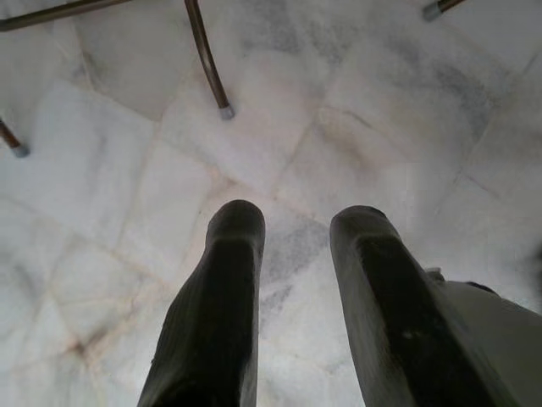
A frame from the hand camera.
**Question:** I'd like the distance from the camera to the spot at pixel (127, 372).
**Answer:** The camera is 0.704 m from the spot at pixel (127, 372).

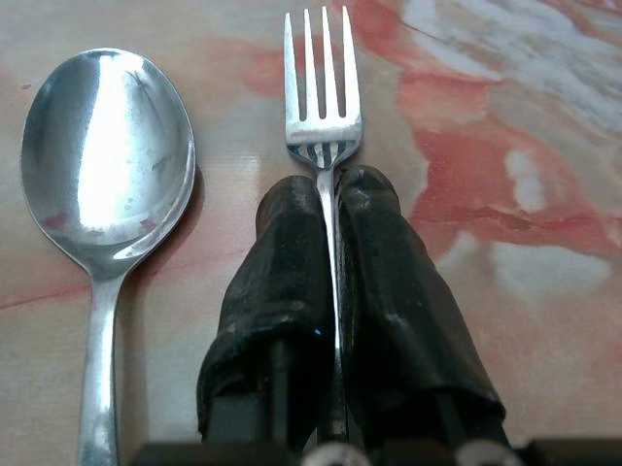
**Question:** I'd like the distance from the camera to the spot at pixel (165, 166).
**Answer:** The camera is 0.103 m from the spot at pixel (165, 166).

